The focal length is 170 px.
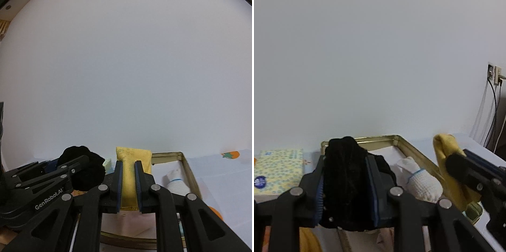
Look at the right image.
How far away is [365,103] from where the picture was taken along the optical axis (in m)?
0.384

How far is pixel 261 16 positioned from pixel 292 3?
2.71 inches

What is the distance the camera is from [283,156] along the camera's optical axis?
24.7 cm

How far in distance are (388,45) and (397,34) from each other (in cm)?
3.7

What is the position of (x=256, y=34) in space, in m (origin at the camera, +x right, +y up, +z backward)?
(-0.232, 0.180, -0.217)

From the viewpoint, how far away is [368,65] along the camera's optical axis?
13.72 inches

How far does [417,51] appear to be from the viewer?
38.5 cm

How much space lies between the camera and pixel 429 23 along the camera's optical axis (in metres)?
0.364

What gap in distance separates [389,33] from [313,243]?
0.403 m

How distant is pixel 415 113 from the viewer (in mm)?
465

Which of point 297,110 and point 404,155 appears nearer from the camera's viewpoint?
point 297,110

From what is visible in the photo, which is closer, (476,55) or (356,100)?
(356,100)

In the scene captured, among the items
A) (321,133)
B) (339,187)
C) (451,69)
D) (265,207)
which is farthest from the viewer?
(451,69)

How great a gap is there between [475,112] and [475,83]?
0.427 feet

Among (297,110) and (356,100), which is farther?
(356,100)

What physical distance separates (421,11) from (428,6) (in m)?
0.035

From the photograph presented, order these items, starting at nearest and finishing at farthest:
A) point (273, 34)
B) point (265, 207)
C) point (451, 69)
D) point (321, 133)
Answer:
1. point (265, 207)
2. point (273, 34)
3. point (321, 133)
4. point (451, 69)

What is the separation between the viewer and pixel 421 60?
1.313 ft

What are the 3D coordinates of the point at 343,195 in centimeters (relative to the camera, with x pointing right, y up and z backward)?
(-1.8, -3.7, -8.1)

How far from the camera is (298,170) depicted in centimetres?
22.6

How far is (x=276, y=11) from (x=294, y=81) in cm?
15.6

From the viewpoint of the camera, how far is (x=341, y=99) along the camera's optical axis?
1.167 feet

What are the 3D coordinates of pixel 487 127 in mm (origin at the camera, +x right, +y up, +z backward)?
(561, -13, -720)
